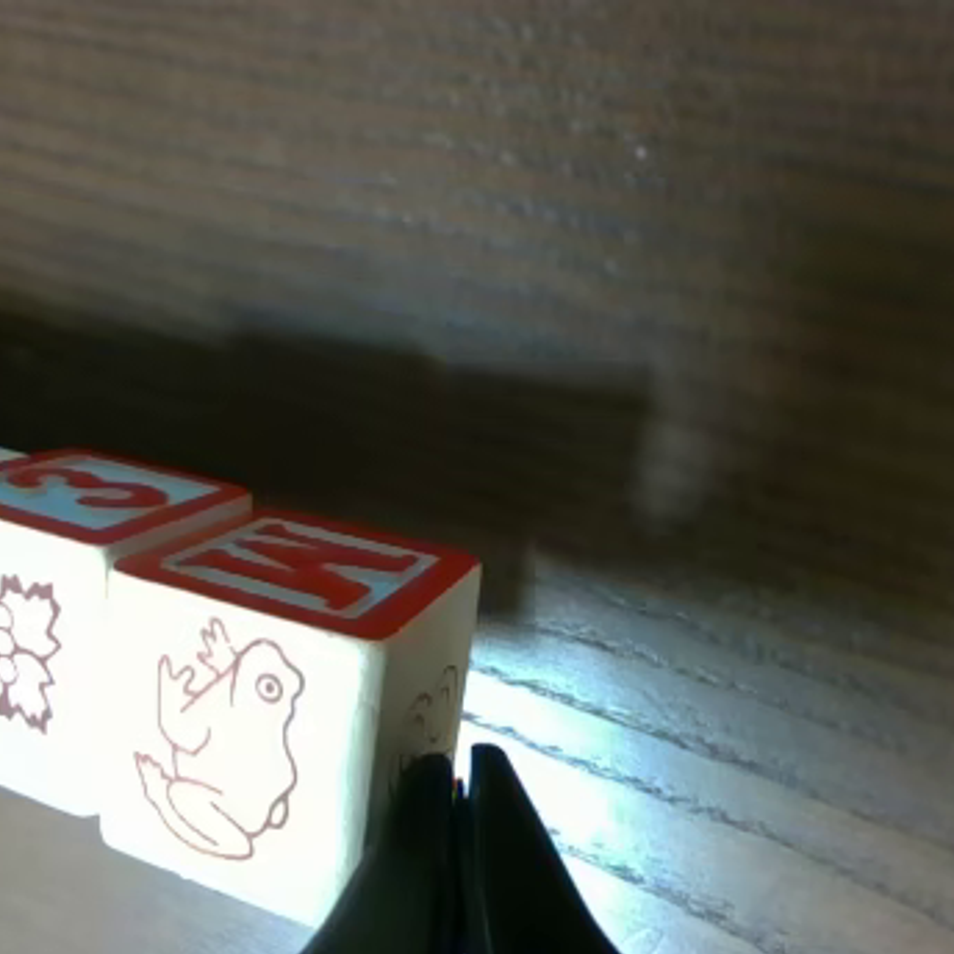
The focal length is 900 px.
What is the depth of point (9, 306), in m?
0.140
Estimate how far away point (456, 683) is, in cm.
9.8
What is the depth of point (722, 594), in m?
0.116
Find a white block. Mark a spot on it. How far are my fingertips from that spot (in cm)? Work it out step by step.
Where the fingertips would meet: pixel (436, 826), depth ≈ 9.5 cm
White block: pixel (289, 625), depth ≈ 7.9 cm
Forward = object depth - fingertip depth = 7.9 - 9.5 = -1.6 cm
Right of the fingertips ≈ -1.3 cm
Down from the fingertips ≈ -2.4 cm
Distance = √(forward² + right² + down²) = √((-1.6)² + (-1.3)² + (-2.4)²) = 3.2 cm
